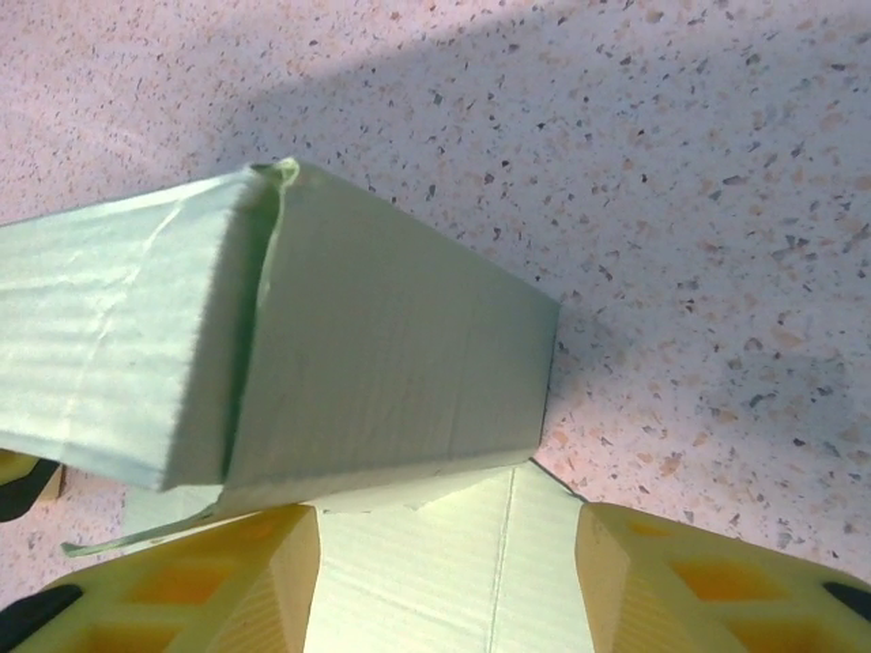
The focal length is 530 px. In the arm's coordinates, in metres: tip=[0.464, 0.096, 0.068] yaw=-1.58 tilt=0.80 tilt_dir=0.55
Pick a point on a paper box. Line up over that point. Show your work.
Paper box: at (255, 332)
Where the gripper would land: (546, 497)
Offset right in the picture ≈ -0.002 m
Offset up in the picture ≈ 0.028 m
Picture right, in the arm's axes = (cos(yaw), sin(yaw)) = (cos(-1.58), sin(-1.58)) = (-0.009, -1.000)
Picture up, in the arm's axes = (-sin(yaw), cos(yaw)) = (1.000, -0.009)
Move = offset right × picture right + offset up × picture up = -0.002 × (-0.009, -1.000) + 0.028 × (1.000, -0.009) = (0.028, 0.002) m
Goal = tip + move = (0.464, 0.096) + (0.028, 0.002) = (0.492, 0.098) m
Length of the move = √(0.028² + 0.002²) = 0.028 m
Lined up before moving (within 0.02 m)? 0.028 ≥ 0.02, so no
